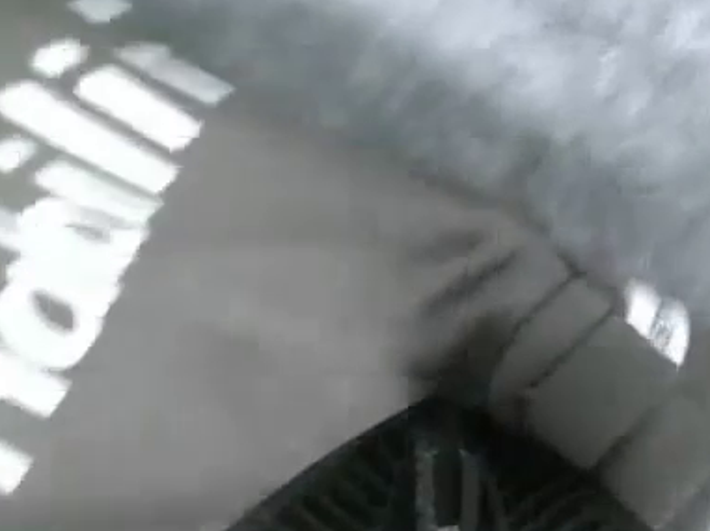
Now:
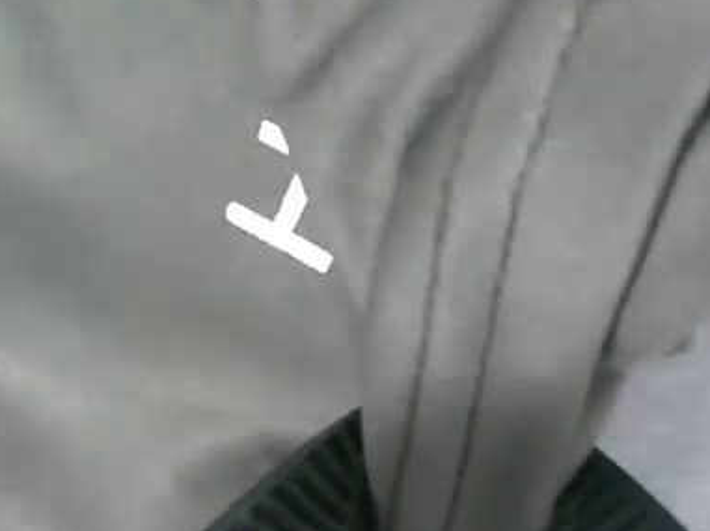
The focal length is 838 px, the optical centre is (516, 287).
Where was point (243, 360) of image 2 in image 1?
out of view
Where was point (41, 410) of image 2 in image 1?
out of view
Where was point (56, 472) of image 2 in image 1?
out of view
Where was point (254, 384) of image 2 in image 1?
out of view
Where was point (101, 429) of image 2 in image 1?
out of view
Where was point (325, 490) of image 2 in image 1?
on the gripper
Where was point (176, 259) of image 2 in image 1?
out of view
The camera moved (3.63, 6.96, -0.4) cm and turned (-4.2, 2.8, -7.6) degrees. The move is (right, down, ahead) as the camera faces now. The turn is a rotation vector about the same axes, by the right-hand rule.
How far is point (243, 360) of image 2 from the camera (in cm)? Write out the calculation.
Same point in image 1: out of view, so can't triangulate
Depth ≈ 15.6 cm
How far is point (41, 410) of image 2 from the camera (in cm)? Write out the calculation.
Same point in image 1: out of view, so can't triangulate
Depth ≈ 15.9 cm
